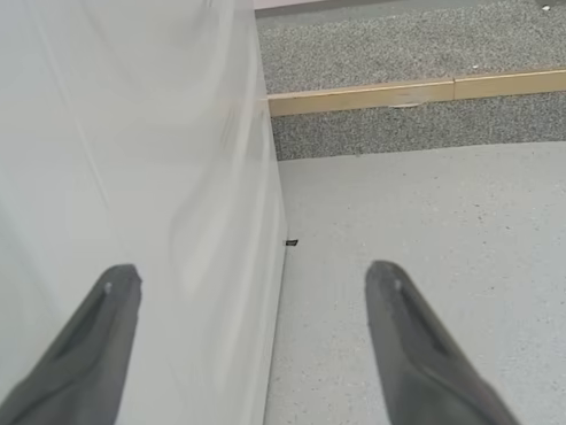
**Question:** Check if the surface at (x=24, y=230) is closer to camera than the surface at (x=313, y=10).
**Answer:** yes

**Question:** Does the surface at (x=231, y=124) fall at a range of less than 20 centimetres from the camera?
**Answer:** no

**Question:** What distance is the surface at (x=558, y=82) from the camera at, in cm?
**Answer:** approx. 82.6 centimetres

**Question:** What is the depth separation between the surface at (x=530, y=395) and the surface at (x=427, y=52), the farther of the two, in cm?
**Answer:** approx. 34.9 centimetres

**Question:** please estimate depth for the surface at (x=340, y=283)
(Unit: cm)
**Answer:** approx. 71.2 centimetres

